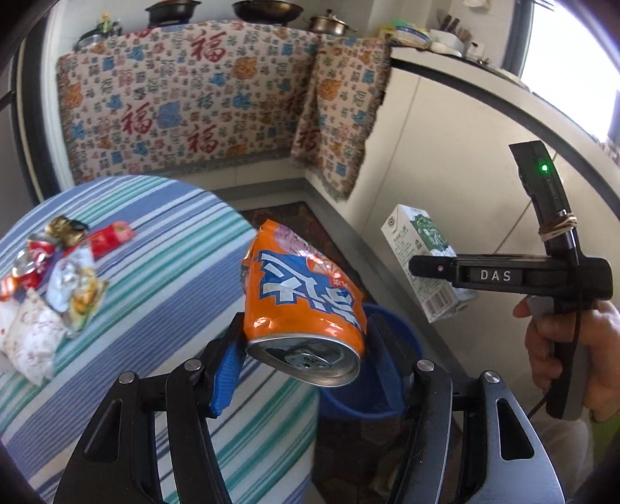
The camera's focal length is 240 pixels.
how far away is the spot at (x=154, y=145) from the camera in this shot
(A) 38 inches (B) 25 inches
(B)

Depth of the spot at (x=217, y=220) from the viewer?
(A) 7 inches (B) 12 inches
(B)

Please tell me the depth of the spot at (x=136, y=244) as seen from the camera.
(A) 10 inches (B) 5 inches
(A)

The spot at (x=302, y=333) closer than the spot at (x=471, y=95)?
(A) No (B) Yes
(B)

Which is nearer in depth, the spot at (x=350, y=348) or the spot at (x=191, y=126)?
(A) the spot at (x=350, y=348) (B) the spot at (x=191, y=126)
(A)

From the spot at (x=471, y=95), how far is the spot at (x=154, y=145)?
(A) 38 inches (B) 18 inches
(A)

